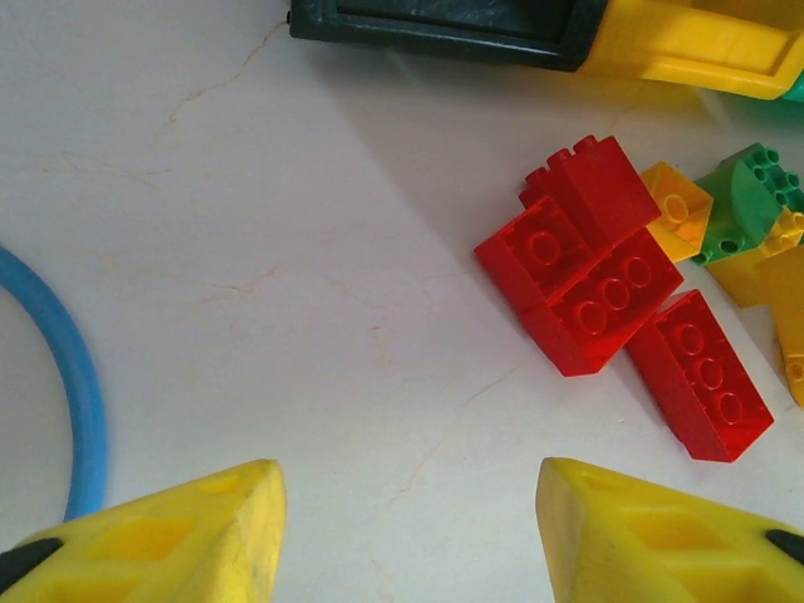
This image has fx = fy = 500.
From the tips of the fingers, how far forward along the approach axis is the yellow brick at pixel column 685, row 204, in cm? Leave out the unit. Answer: 15
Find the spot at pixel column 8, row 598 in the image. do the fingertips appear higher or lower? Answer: higher
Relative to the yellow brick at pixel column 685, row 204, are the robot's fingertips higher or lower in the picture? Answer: lower
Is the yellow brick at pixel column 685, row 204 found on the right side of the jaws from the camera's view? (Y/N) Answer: Y
